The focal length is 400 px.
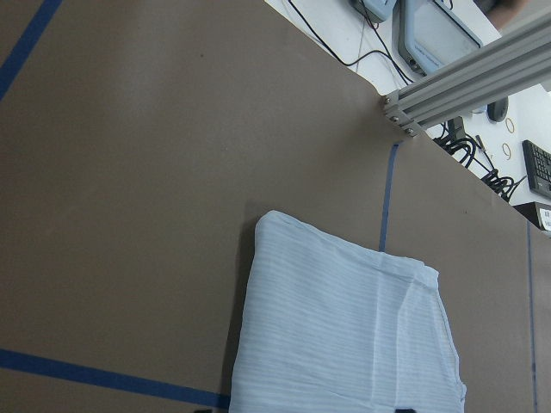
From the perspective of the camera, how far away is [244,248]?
1.182 ft

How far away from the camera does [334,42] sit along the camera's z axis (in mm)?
675

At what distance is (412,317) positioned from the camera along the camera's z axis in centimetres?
48.3

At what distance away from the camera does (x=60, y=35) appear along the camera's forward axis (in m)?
0.300

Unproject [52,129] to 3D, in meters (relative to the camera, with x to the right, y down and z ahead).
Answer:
(-0.158, -0.056, 0.282)

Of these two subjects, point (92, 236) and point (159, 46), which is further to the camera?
point (159, 46)

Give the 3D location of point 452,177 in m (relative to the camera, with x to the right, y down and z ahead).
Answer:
(0.272, -0.048, 0.616)

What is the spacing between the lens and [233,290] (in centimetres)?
34.3

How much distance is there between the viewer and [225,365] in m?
0.324

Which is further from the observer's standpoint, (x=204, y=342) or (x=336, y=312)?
(x=336, y=312)

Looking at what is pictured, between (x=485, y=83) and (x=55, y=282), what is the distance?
18.16 inches

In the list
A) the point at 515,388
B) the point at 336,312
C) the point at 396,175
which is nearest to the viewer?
the point at 336,312

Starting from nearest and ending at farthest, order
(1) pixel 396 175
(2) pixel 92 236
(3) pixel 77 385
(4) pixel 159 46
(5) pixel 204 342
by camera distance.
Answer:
(3) pixel 77 385, (2) pixel 92 236, (5) pixel 204 342, (4) pixel 159 46, (1) pixel 396 175

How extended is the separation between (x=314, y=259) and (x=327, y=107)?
0.184 meters

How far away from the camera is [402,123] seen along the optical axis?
0.535 metres

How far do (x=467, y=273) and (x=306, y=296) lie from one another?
31.5 cm

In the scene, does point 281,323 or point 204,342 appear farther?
point 281,323

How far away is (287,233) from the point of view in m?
0.389

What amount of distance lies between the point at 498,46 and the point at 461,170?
9.94 inches

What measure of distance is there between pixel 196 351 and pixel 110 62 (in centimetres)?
23.9

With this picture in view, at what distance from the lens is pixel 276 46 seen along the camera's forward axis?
0.440m

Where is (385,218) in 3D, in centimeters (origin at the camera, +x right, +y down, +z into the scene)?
(13.4, 1.1, 49.2)

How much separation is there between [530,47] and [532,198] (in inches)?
31.42
